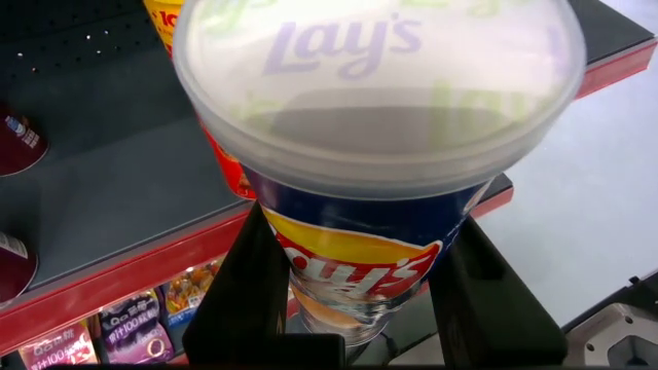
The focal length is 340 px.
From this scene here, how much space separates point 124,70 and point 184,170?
0.660ft

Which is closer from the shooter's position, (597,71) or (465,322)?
(465,322)

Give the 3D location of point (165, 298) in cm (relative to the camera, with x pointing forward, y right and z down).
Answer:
(66.4, -31.8, 21.3)

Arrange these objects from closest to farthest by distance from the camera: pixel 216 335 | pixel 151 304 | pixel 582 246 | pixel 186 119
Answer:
pixel 216 335, pixel 186 119, pixel 151 304, pixel 582 246

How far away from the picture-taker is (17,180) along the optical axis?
1.142 ft

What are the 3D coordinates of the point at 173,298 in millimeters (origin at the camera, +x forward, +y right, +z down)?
(660, -300, 212)

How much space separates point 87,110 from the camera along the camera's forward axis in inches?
15.79

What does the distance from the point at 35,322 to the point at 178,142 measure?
204mm

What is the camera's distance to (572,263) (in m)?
1.212

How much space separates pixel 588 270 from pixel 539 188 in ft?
1.151

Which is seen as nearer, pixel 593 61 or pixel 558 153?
pixel 593 61

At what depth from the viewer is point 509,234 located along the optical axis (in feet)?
4.188

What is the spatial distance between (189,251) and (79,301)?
0.328ft

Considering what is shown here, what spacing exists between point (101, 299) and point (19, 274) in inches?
2.46

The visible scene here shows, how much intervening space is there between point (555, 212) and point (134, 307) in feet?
4.773

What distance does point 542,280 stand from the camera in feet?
3.890

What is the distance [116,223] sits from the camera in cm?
31.7

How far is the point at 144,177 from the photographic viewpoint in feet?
1.133

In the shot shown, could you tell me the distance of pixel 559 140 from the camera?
1.462 metres

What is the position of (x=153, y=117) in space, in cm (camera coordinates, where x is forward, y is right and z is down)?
(39.3, -20.2, -8.6)

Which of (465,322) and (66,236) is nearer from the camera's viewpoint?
(465,322)

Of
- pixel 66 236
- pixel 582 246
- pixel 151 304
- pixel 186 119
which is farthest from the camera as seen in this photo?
pixel 582 246

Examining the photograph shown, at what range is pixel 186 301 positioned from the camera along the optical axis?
657 millimetres
